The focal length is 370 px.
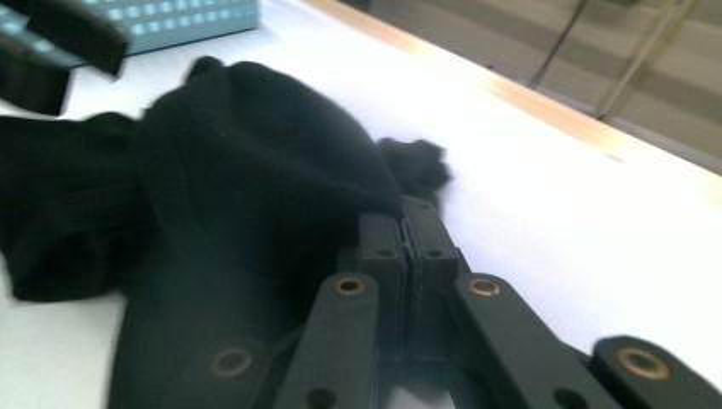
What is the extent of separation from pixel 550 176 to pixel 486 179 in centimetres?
5.8

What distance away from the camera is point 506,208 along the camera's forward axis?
0.866 ft

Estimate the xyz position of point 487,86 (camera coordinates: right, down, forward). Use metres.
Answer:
(0.153, -0.141, 0.441)

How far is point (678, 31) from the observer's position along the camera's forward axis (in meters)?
1.081

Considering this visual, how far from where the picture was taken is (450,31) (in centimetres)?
149.5

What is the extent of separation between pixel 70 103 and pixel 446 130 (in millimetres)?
309

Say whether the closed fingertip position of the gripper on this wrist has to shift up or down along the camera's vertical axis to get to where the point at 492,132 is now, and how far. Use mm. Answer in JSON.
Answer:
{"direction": "up", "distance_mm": 71}

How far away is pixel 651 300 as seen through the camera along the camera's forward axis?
221mm

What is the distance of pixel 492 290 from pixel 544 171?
0.267m

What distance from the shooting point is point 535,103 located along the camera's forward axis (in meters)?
0.425

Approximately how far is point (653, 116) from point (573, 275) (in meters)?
1.354

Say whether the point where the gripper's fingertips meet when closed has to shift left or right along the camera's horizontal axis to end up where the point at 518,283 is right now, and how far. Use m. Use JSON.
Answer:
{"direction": "right", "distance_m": 0.085}

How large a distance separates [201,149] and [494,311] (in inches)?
3.41

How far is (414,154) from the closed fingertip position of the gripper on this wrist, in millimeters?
155

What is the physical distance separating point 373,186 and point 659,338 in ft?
0.670

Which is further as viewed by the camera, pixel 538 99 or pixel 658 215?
pixel 538 99

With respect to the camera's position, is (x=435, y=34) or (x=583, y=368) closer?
(x=583, y=368)

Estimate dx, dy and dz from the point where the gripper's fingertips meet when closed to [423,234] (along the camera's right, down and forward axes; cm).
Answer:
(0.6, 0.1, -2.3)

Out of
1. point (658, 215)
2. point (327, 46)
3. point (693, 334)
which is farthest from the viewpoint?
point (327, 46)

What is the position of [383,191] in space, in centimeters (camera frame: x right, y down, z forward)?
(0.7, -0.4, 10.9)

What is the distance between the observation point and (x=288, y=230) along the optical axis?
4.13 inches

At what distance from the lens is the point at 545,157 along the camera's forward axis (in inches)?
12.33

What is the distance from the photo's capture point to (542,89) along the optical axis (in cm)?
139.3

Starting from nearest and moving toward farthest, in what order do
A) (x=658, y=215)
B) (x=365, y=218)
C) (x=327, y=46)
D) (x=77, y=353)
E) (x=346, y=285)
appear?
(x=346, y=285) → (x=365, y=218) → (x=77, y=353) → (x=658, y=215) → (x=327, y=46)

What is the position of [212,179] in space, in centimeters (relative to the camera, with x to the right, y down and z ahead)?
(-4.2, -0.7, 10.4)

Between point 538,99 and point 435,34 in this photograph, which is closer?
point 538,99

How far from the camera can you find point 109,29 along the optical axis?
18.4 cm
